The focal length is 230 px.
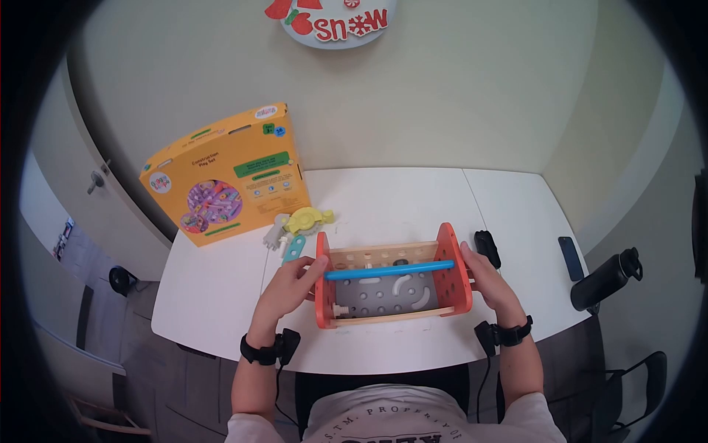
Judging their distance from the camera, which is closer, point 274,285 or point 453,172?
point 274,285

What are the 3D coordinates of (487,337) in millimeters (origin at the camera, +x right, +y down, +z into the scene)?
(223, 203, 336)

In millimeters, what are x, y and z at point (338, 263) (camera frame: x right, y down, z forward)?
(-57, 80, 479)

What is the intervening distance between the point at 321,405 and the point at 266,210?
0.532 meters

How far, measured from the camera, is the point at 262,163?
0.458 meters

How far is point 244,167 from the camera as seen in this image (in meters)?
0.452

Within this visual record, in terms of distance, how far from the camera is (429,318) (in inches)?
17.76

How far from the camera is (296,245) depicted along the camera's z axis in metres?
0.571

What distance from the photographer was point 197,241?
55.2cm

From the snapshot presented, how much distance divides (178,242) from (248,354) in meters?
0.539

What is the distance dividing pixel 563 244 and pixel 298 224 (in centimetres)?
86.1

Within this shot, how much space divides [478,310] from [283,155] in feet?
1.846

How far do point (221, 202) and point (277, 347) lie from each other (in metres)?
0.381

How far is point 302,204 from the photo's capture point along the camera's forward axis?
1.931ft

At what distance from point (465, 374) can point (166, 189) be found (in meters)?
0.969

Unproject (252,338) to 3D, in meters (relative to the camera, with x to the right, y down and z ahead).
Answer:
(-0.175, 0.176, 0.293)

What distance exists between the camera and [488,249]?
540 mm

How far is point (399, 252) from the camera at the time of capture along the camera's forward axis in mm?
465

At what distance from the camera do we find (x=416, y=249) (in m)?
0.468
